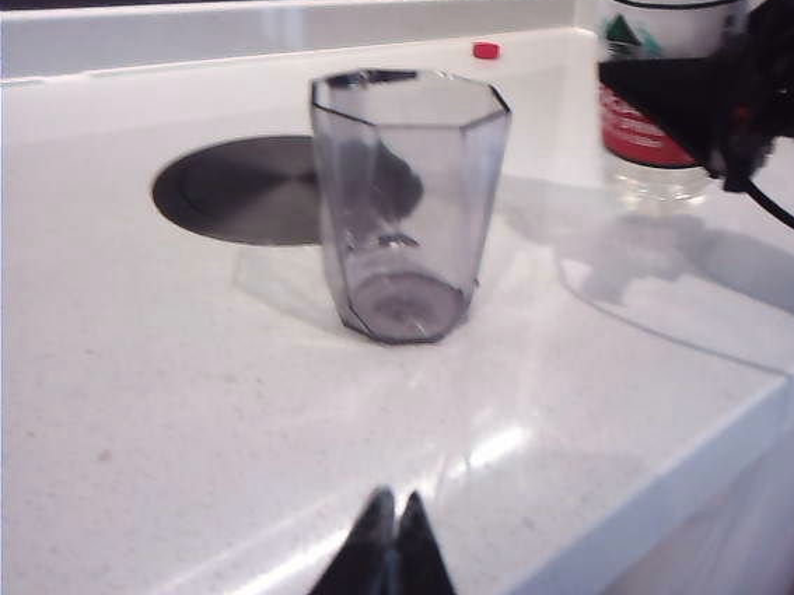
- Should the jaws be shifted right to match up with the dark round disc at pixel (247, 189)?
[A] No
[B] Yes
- A
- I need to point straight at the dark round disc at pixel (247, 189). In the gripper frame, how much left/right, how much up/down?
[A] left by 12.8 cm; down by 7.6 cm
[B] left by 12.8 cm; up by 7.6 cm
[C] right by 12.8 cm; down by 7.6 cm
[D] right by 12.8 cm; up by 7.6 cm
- A
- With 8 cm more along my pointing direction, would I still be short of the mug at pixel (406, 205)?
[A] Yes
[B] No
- A
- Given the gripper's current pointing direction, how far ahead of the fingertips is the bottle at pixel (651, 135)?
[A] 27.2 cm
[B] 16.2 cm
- A
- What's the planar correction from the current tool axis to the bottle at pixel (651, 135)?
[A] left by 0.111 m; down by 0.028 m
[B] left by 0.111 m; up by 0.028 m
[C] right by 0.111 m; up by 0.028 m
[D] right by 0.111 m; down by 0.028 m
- D
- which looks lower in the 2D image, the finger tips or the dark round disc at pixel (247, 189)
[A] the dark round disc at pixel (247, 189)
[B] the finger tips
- B
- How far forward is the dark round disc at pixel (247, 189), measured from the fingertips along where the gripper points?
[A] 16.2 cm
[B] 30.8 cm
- B
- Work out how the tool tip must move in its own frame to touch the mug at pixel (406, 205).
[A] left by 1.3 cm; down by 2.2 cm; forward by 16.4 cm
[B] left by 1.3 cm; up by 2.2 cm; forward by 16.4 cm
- A
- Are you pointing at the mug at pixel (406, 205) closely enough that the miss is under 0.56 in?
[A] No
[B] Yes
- A
